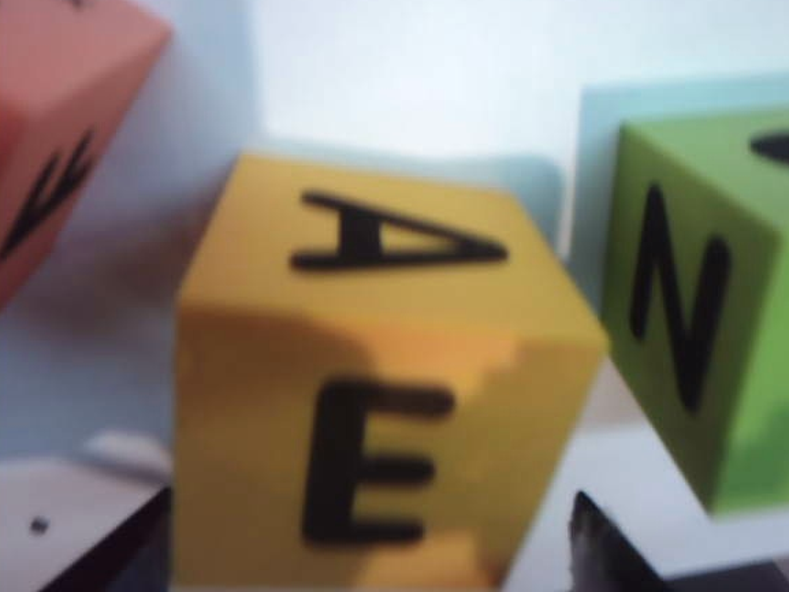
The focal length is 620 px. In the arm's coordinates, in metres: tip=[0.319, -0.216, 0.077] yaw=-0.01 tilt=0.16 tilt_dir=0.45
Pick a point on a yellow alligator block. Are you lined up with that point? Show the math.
Yellow alligator block: at (382, 373)
Going straight down, the gripper lands at: (373, 514)
Gap right in the image ≈ 0.002 m
Gap up in the image ≈ 0.032 m
Image right, in the arm's axes = (cos(yaw), sin(yaw)) = (cos(-0.01), sin(-0.01)) = (1.000, -0.010)
Image up, in the arm's axes = (-sin(yaw), cos(yaw)) = (0.010, 1.000)
Move = gap right × image right + gap up × image up = 0.002 × (1.000, -0.010) + 0.032 × (0.010, 1.000) = (0.002, 0.032) m
Goal = tip + move = (0.319, -0.216) + (0.002, 0.032) = (0.321, -0.184) m
Length of the move = √(0.002² + 0.032²) = 0.032 m
Lined up (within 0.02 m)? 0.032 ≥ 0.02, so no
